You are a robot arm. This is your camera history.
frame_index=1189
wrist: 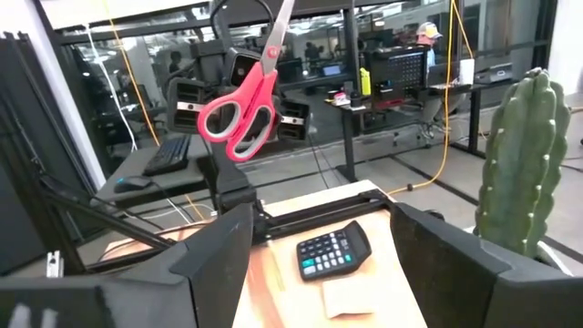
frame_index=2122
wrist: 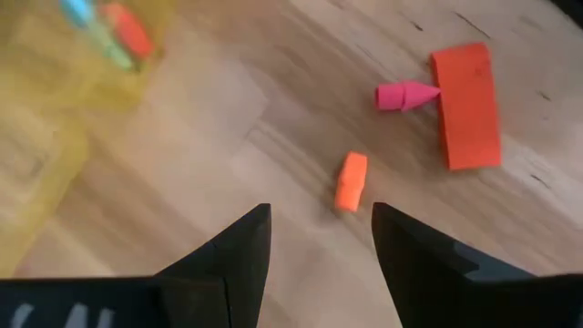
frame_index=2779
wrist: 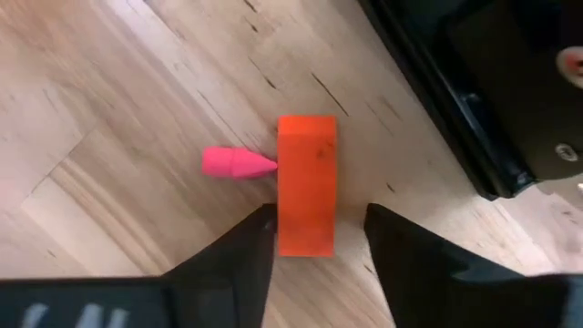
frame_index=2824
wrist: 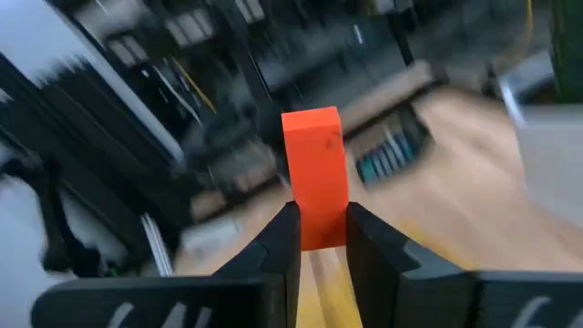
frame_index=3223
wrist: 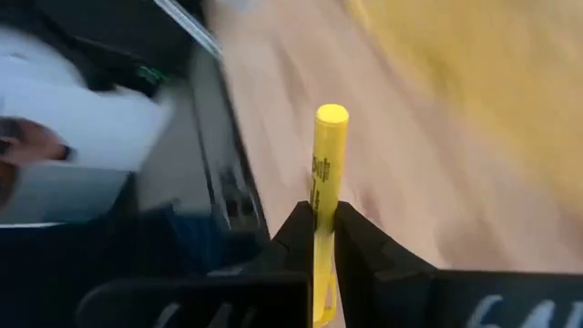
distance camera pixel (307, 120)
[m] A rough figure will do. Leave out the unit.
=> 0.3
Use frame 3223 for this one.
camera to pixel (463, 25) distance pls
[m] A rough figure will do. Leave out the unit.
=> 0.2
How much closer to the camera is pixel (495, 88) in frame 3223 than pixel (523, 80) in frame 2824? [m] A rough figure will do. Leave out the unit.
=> 0.1
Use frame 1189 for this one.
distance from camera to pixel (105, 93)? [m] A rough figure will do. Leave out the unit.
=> 3.3
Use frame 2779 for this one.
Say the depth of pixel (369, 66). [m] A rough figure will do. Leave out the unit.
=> 0.1
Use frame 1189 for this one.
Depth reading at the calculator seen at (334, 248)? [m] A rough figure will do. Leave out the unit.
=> 0.6
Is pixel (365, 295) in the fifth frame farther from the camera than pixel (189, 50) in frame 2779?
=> nope
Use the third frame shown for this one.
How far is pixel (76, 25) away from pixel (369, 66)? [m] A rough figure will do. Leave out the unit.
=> 0.1
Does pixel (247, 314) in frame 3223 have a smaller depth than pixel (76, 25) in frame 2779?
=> yep
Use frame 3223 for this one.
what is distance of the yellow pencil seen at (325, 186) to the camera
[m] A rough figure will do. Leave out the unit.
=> 0.1
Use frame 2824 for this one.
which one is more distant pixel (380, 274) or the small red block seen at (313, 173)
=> small red block seen at (313, 173)
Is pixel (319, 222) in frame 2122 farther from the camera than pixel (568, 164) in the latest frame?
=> nope
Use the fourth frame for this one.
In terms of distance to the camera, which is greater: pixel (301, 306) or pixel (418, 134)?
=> pixel (418, 134)
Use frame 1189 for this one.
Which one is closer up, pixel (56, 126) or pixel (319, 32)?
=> pixel (56, 126)
